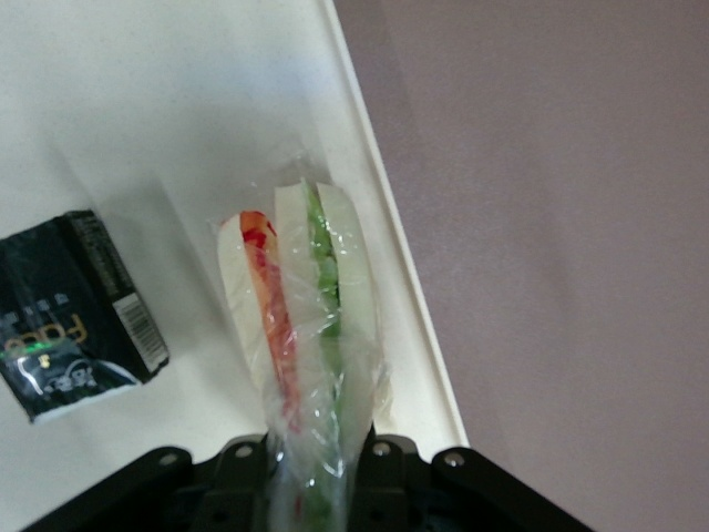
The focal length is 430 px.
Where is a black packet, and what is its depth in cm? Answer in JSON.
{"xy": [72, 315], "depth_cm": 16.0}
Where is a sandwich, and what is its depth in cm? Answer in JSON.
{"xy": [305, 310], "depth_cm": 14.5}
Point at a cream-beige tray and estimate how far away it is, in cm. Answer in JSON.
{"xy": [167, 110], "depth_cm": 17.4}
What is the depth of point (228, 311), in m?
0.192
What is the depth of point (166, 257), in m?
0.186
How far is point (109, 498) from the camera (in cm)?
9.1
